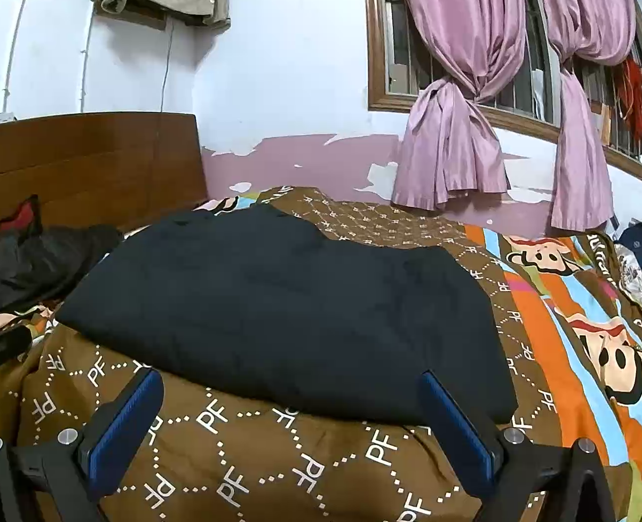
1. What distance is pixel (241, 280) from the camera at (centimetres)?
Estimated at 29.3 cm.
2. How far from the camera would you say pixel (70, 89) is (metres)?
I'd estimate 0.698 m.
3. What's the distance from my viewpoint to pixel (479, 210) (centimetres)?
119.8 cm or so.
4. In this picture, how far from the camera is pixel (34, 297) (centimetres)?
39.8 cm, roughly.
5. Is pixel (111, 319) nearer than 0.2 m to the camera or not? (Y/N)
N.
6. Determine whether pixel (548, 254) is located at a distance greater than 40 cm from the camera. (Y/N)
Y.
